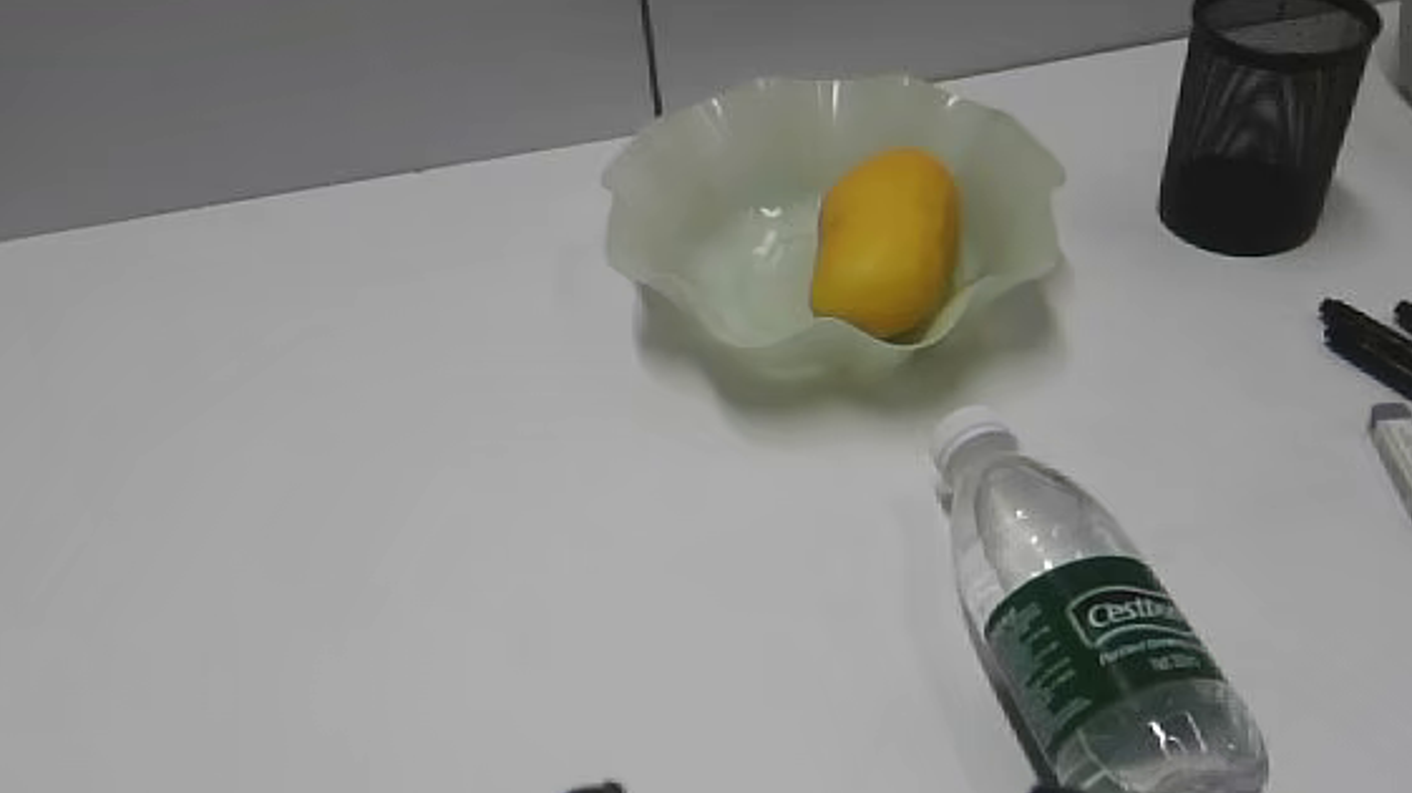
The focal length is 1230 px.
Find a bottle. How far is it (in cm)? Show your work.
Location: (1131, 713)
Opposite edges: (1002, 676), (1151, 573)
Size in pixels = √((1151 − 1002)² + (676 − 573)²) = 181 px
True size ≈ 5.8 cm
Depth = focal length × true size ÷ size in pixels = 1230 × 5.8 ÷ 181 = 39.4 cm
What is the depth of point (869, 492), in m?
0.49
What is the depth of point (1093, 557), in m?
0.40
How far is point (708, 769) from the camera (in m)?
0.41
